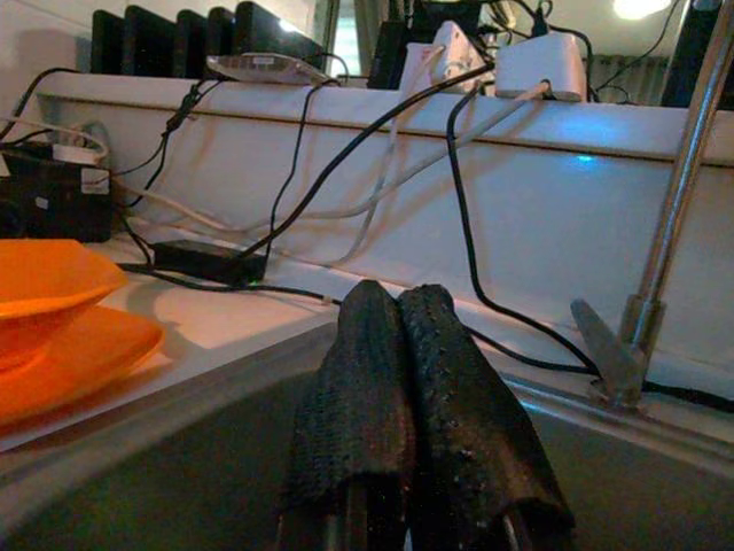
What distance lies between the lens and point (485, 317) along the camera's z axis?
0.45 metres

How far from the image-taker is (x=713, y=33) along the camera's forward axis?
30.8cm

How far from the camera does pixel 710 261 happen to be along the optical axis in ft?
1.23

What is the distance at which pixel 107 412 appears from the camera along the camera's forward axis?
0.869ft

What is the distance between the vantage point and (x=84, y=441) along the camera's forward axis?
9.41 inches

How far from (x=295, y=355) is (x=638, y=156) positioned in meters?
0.33

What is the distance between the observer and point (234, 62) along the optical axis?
501mm

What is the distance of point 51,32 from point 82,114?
149 millimetres

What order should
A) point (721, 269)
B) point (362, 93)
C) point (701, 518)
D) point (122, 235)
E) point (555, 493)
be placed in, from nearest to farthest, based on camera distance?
point (555, 493)
point (701, 518)
point (721, 269)
point (362, 93)
point (122, 235)

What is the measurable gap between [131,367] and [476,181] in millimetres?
335

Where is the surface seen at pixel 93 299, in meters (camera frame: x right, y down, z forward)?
(-0.161, 0.017, 0.268)

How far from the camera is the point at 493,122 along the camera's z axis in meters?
0.39

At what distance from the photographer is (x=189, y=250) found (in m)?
0.56

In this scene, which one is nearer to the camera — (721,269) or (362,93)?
(721,269)

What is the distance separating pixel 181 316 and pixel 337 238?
191 millimetres

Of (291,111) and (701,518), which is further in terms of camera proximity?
(291,111)

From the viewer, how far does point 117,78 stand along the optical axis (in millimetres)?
660

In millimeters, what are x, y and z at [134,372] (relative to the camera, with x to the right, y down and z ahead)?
(-163, 71, 319)

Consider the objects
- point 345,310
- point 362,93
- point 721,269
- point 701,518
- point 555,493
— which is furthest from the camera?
point 362,93

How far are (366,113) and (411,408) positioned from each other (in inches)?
17.72

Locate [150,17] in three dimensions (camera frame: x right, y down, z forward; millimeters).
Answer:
(-335, -391, 705)

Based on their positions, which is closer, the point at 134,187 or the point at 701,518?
the point at 701,518

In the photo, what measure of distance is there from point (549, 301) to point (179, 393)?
328 mm
